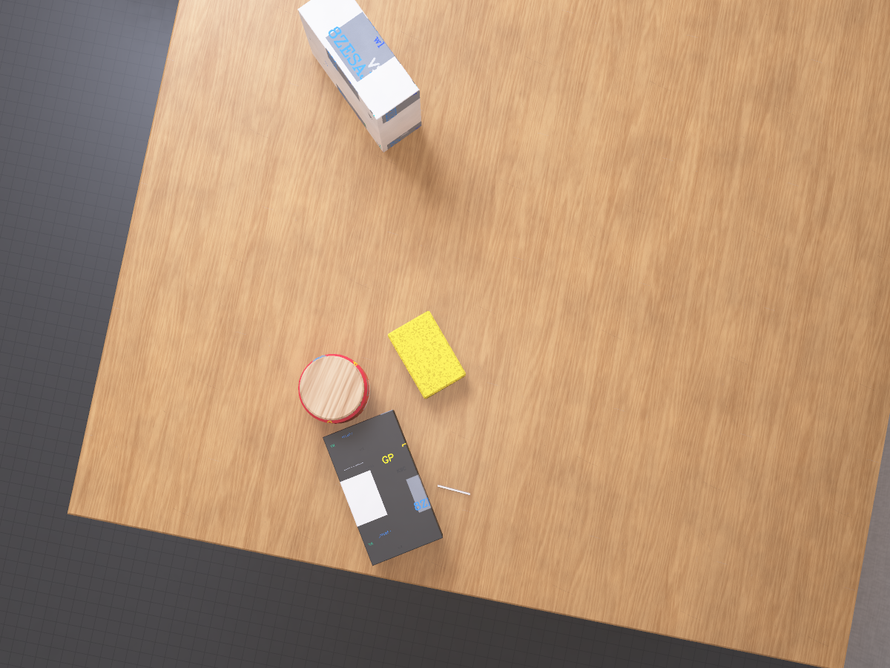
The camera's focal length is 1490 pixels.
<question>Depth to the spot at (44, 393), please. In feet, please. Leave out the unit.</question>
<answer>9.0</answer>
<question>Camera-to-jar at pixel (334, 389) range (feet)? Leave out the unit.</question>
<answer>5.8</answer>
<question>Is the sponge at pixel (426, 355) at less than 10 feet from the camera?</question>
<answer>yes</answer>
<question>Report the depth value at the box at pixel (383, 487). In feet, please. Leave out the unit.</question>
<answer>5.9</answer>
